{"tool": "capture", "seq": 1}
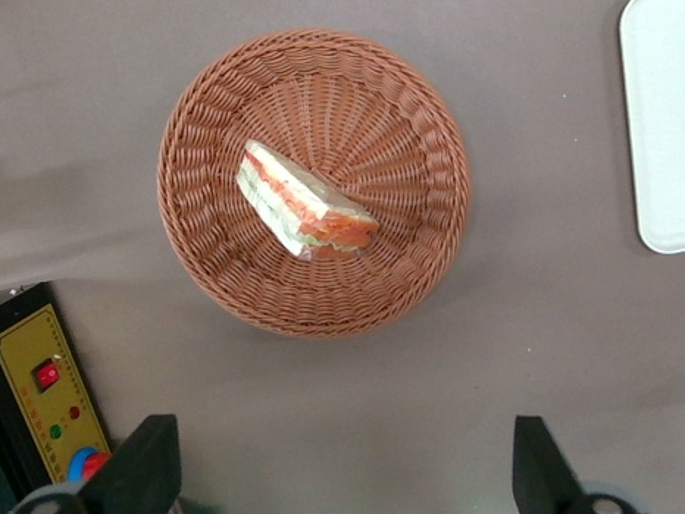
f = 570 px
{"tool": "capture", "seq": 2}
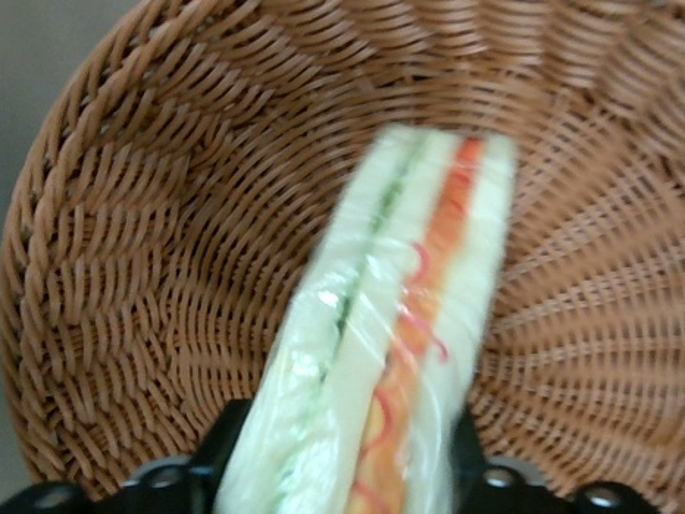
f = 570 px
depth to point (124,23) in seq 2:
17.3 cm
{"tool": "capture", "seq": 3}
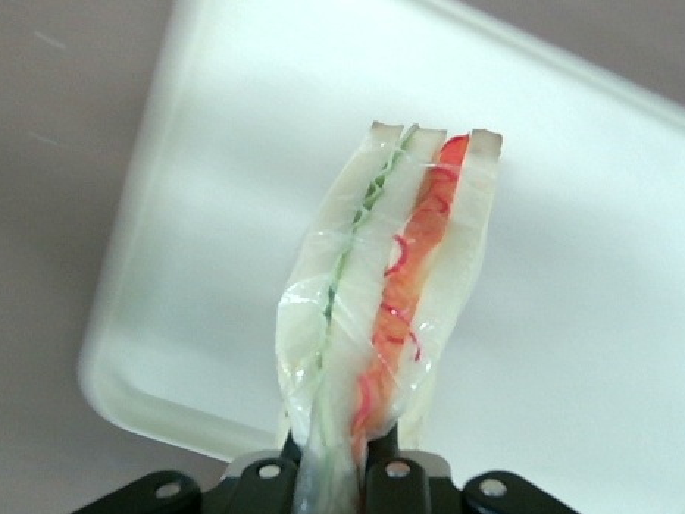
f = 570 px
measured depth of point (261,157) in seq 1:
55.1 cm
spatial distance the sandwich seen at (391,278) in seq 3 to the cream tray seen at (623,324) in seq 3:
21.3 cm
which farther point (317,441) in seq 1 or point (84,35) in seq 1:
point (317,441) in seq 1
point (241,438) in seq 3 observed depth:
33.3 cm
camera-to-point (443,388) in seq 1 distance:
64.4 cm
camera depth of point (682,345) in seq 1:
60.5 cm
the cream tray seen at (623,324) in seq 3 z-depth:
29.7 cm
